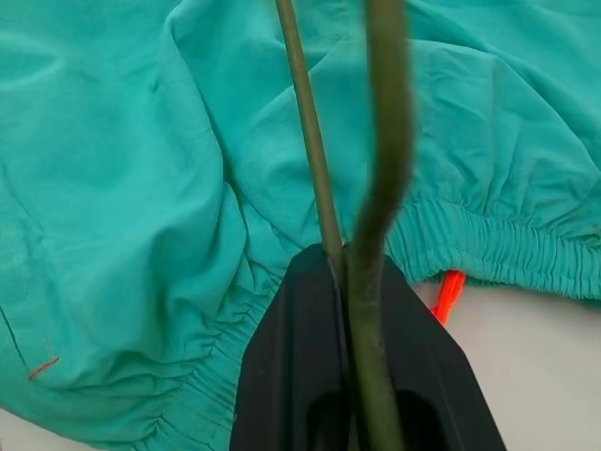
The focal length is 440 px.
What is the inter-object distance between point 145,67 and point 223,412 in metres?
0.12

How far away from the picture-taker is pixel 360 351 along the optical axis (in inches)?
2.58

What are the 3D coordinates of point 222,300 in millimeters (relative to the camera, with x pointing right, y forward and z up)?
(-21, 122, -20)

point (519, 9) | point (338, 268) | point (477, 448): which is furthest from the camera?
point (519, 9)

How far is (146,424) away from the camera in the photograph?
120 millimetres

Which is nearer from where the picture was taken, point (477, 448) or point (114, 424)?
point (477, 448)

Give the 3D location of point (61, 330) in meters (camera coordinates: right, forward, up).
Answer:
(-0.066, 0.120, -0.029)

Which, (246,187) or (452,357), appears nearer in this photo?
(452,357)

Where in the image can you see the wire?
(308, 116)

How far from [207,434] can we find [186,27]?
0.13 meters

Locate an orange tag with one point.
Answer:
[450,295]

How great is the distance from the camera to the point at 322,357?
64 mm

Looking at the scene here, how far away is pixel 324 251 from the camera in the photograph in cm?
8.5

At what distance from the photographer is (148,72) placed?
0.15 meters

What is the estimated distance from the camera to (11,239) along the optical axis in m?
0.13

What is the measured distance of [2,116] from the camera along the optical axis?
13.9 centimetres

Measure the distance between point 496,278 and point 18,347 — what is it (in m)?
0.14

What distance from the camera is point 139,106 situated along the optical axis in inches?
5.91
